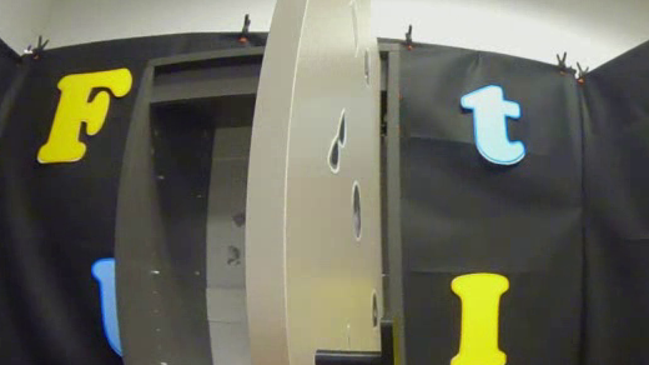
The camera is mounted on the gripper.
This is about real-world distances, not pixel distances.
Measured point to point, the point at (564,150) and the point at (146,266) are 119 cm apart.
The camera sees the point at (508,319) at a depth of 95 cm.
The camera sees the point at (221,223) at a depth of 80 cm.
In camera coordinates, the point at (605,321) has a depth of 85 cm.
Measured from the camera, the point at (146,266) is 56 cm away.
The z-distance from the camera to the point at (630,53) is 89 cm.
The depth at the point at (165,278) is 61 cm.
